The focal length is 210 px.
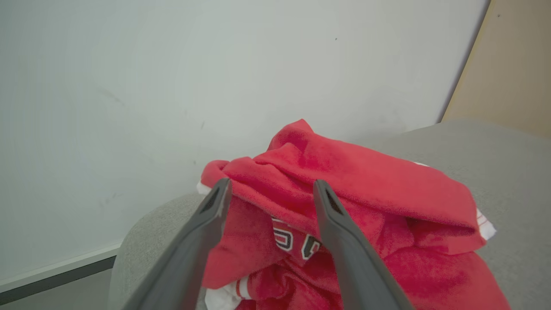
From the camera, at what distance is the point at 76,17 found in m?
0.293

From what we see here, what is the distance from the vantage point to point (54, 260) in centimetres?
44.8

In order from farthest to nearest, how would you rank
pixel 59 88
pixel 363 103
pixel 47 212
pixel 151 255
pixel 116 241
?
1. pixel 363 103
2. pixel 116 241
3. pixel 47 212
4. pixel 59 88
5. pixel 151 255

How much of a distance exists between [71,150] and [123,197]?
0.457 feet

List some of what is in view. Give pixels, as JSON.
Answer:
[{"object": "clothing", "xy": [353, 181]}]

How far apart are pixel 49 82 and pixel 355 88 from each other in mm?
697

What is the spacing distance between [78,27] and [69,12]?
0.022 m

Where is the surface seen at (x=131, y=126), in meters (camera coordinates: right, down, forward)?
(-0.279, -0.088, 0.404)

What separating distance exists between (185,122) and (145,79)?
0.106 m

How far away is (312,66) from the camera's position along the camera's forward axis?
530 millimetres

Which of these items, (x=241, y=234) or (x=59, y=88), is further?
(x=59, y=88)

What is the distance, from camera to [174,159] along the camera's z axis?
48.1cm

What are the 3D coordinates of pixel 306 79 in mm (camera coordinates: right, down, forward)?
(81, -238, 541)

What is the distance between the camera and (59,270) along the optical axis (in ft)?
1.485

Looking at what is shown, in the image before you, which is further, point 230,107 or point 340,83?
point 340,83

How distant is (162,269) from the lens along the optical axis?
0.062 metres

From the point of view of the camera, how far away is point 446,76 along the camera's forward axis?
2.801ft

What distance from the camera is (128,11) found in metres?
0.321
